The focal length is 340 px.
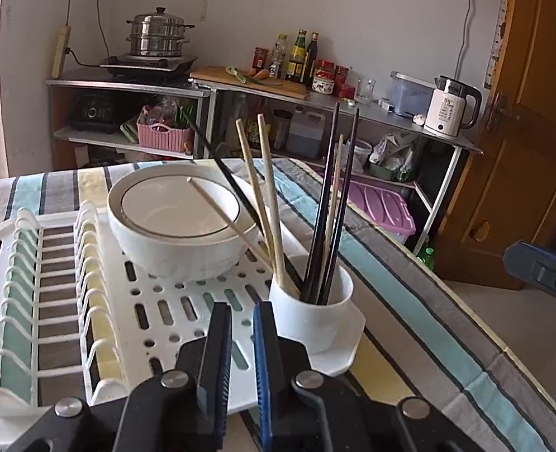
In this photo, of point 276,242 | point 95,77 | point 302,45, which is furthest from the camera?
point 302,45

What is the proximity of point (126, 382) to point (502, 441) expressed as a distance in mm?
354

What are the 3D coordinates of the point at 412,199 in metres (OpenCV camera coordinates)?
(0.683, -0.129, 1.650)

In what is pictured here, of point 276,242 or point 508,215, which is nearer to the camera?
point 276,242

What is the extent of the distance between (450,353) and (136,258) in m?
0.348

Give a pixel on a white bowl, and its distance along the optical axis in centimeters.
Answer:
(175,235), 28.6 centimeters

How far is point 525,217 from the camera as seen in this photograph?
1.508m

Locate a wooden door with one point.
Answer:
(546, 84)

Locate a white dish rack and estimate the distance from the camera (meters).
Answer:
(27, 308), 0.247 meters

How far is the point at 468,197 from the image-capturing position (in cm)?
145.1

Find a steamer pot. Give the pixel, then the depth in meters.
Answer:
(158, 37), 1.215 meters

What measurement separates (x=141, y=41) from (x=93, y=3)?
40.8cm

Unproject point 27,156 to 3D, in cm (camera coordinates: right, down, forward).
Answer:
(-106.8, -29.9, 116.5)

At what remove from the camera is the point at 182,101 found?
1.291m

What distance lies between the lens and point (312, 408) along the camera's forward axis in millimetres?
74

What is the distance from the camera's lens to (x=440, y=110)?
1205mm

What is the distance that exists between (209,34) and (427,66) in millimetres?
1105

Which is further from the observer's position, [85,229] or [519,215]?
[519,215]

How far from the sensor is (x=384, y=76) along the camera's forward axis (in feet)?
5.055

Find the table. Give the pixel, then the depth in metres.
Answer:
(418, 336), 0.349 metres

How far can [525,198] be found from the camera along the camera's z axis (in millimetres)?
1450

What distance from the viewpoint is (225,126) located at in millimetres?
1542

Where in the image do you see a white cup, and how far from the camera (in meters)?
(314,319), 0.264 meters
